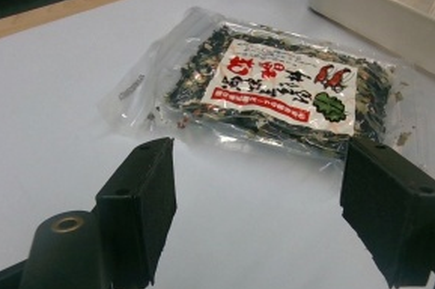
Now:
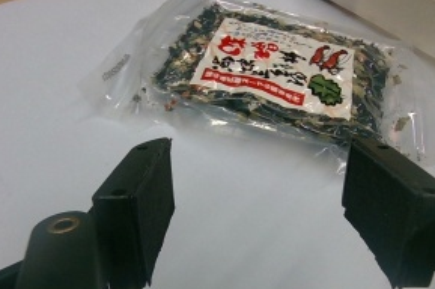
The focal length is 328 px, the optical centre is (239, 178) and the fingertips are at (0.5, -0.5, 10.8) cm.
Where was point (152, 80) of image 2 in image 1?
[166, 99]
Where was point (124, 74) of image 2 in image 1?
[139, 94]
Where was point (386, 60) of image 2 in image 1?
[388, 78]
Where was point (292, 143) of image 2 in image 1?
[298, 159]
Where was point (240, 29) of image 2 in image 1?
[247, 50]
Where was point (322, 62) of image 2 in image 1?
[327, 80]
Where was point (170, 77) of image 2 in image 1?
[182, 96]
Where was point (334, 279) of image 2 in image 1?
[338, 287]
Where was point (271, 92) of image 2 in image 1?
[278, 110]
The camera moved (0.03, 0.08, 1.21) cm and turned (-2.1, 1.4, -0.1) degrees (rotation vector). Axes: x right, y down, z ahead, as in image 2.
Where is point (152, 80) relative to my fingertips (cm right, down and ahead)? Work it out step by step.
Match in image 1: (166, 99)
Lens distortion: small
Corrected for the turn = (166, 99) rotated by (2.1, -1.4, 0.1) degrees = (157, 86)
Shift in y = 86 − 80 = 6 px, too small to triangulate
Estimated depth ≈ 23.8 cm
Right of the camera = (x − centre x) × depth ÷ focal length = (152 − 239) × 23.8 ÷ 328 = -6.3 cm
Down from the camera = (y − centre y) × depth ÷ focal length = (80 − 178) × 23.8 ÷ 328 = -7.1 cm
Offset = (right, down, depth) − fingertips = (-6.3, -7.1, 23.8) − (0.5, -0.5, 10.8) = (-6.8, -6.6, 13.0) cm
Between the fingers? no
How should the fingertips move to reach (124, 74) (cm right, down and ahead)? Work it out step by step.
Match in image 1: (139, 94)
Lens distortion: small
Corrected for the turn = (139, 94) rotated by (2.1, -1.4, 0.1) degrees = (129, 80)
Shift in y = 80 − 74 = 6 px, too small to triangulate
Estimated depth ≈ 24.2 cm
Right of the camera = (x − centre x) × depth ÷ focal length = (124 − 239) × 24.2 ÷ 328 = -8.5 cm
Down from the camera = (y − centre y) × depth ÷ focal length = (74 − 178) × 24.2 ÷ 328 = -7.7 cm
Offset = (right, down, depth) − fingertips = (-8.5, -7.7, 24.2) − (0.5, -0.5, 10.8) = (-9.0, -7.2, 13.4) cm
Between the fingers? no
